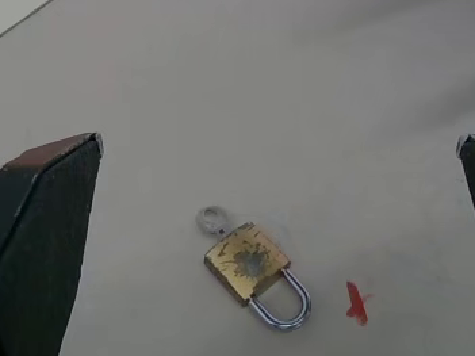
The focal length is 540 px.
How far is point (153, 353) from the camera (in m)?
0.179
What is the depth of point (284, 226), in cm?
21.2
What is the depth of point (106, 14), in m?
0.294
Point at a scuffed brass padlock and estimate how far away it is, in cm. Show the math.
Pixel: (245, 260)
Endpoints: (201, 211), (302, 322)
Size in the image = √((302 − 201)² + (322 − 211)²) = 150 px
Physical size ≈ 5.7 cm
Distance from the camera = focal length × physical size ÷ size in the image = 540 × 5.7 ÷ 150 = 20.5 cm
